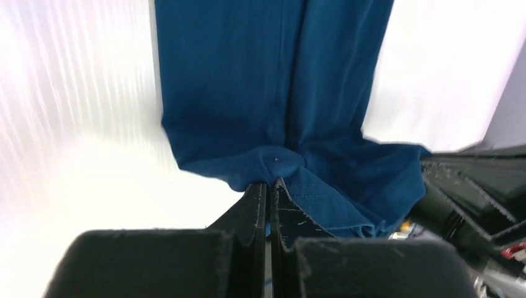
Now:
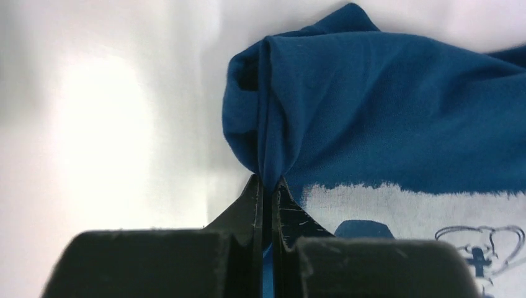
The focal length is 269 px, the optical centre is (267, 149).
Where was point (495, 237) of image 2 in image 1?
out of view
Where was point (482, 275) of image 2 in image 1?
out of view
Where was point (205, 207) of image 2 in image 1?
out of view
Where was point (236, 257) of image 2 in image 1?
on the gripper
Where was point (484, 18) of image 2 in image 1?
out of view
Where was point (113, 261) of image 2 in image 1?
on the gripper
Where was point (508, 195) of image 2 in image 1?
out of view
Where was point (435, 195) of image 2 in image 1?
out of view
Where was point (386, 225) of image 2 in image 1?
out of view
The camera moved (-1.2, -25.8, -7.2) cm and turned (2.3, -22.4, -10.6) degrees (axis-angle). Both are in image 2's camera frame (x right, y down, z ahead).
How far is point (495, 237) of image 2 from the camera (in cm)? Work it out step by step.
In image 1: out of view, so can't triangulate
Depth ~ 17.9 cm
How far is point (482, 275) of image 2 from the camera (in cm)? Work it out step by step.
In image 1: out of view, so can't triangulate
Depth ~ 19.2 cm
